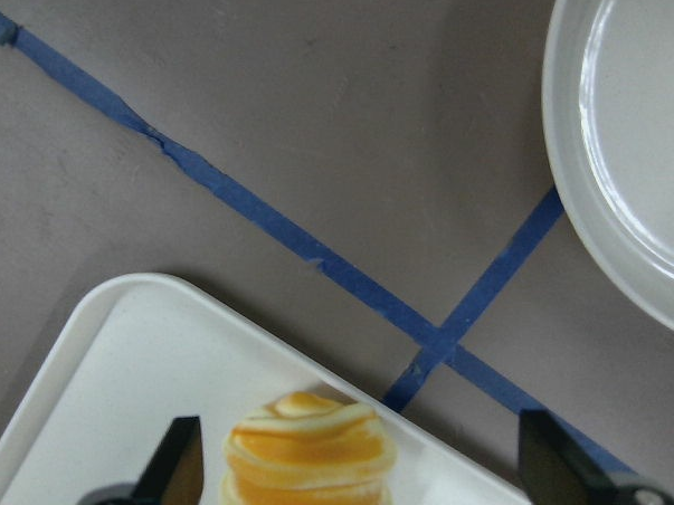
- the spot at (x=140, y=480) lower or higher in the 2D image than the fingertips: lower
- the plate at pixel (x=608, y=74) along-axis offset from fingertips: 38 millimeters
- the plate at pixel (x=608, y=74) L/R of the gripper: right
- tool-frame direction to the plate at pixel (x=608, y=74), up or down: up
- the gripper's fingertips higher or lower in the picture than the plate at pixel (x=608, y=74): lower
